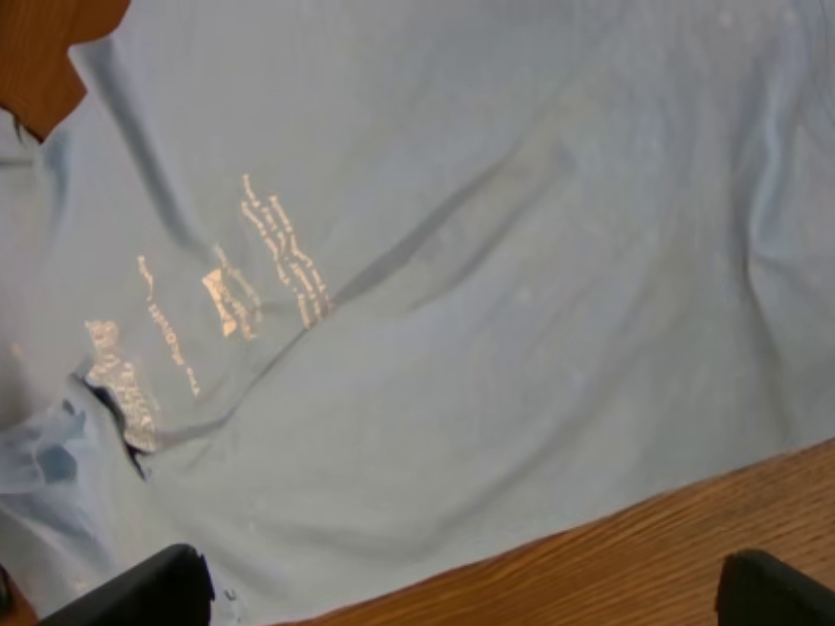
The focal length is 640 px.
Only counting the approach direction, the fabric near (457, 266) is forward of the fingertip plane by 18.8 cm.
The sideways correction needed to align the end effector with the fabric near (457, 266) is 0.3 cm to the left.
